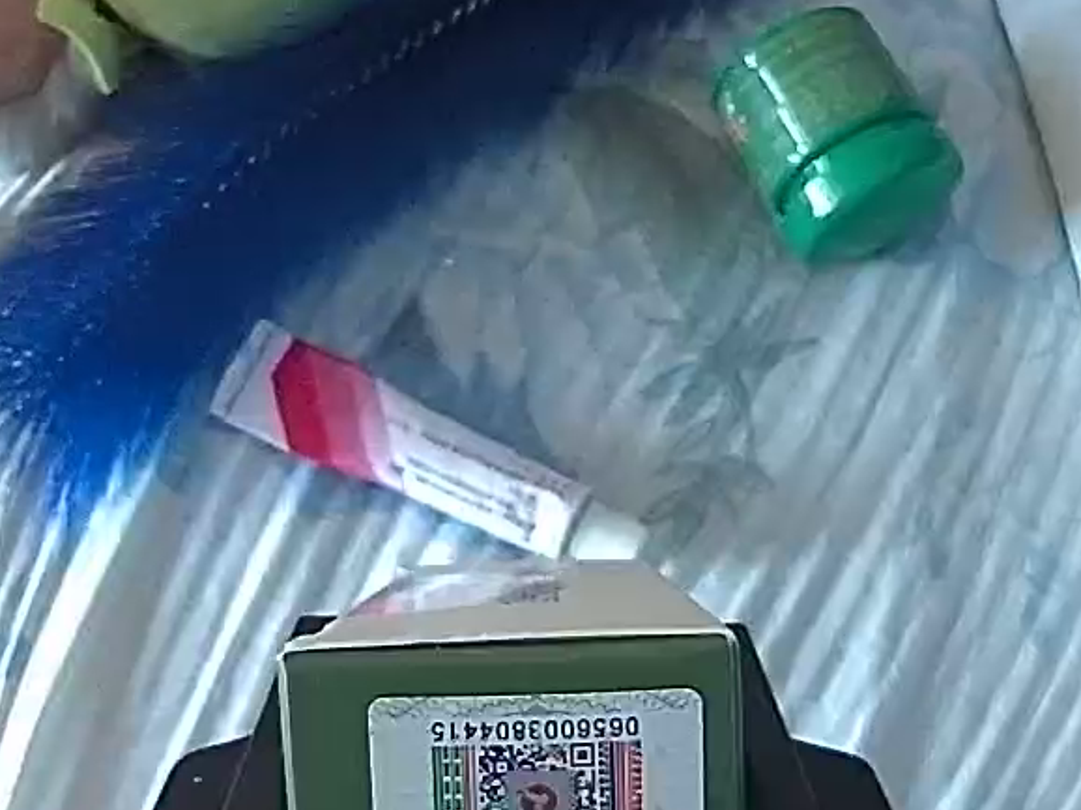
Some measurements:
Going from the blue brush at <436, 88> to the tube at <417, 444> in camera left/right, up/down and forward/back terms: 0 in left, 3 in down and 1 in back.
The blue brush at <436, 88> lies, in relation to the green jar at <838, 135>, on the left side of it in the image.
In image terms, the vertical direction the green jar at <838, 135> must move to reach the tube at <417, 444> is down.
